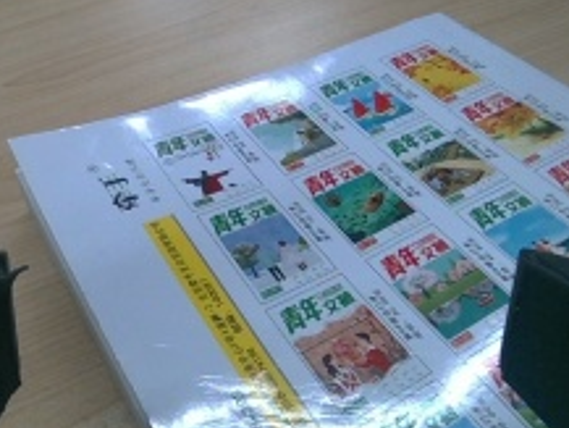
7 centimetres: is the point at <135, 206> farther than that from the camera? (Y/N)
Y

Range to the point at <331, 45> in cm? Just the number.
26.6

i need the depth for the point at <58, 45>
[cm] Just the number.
25.8

